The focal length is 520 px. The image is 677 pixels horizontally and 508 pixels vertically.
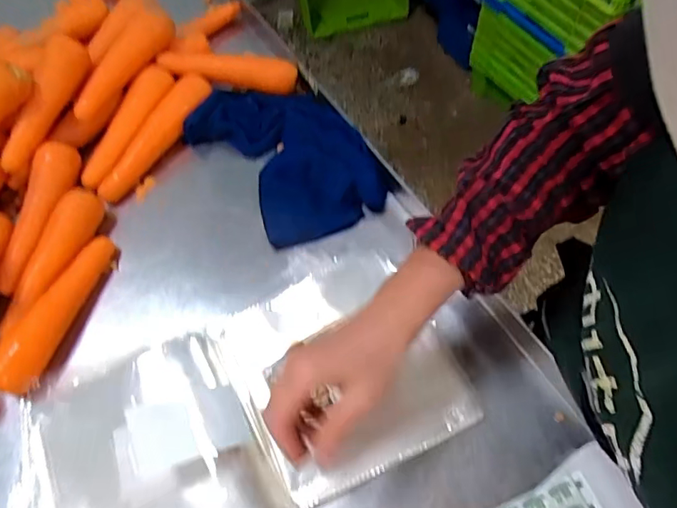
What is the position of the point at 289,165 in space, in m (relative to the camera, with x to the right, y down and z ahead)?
(-0.060, -0.109, 0.638)

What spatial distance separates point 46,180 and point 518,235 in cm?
54.0

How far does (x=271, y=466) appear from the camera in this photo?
48.3 cm

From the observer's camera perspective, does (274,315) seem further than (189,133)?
No

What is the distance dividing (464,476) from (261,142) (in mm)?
470

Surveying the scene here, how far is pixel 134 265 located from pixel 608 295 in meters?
0.510

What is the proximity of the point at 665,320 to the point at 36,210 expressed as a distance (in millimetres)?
635

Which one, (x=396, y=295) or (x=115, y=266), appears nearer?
(x=396, y=295)

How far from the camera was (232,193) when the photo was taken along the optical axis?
0.674 metres

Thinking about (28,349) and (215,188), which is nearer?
(28,349)

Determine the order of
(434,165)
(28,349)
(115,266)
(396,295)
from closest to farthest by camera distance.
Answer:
(396,295) → (28,349) → (115,266) → (434,165)

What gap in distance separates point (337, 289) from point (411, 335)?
0.184 m

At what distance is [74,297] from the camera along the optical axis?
0.577m

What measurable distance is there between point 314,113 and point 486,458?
0.462m

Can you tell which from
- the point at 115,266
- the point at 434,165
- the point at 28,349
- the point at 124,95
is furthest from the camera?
the point at 434,165

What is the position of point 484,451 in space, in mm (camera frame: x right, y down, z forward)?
(139, 190, 499)

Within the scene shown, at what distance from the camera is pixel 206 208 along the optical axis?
66.0cm

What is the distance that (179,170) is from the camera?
27.37 inches

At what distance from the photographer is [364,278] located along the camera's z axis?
0.554 m

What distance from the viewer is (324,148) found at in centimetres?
61.3

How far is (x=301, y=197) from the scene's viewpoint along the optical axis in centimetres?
61.5

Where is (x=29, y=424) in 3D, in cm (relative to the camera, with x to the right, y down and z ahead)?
(-31.4, 17.3, 52.9)

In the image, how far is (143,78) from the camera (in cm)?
70.4
